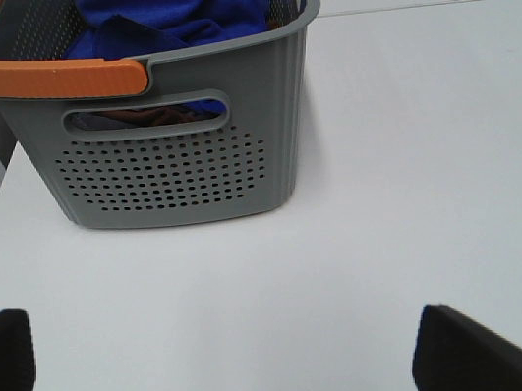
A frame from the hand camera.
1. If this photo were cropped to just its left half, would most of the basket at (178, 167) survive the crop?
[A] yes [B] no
A
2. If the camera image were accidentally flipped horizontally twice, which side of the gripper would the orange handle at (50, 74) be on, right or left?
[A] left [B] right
A
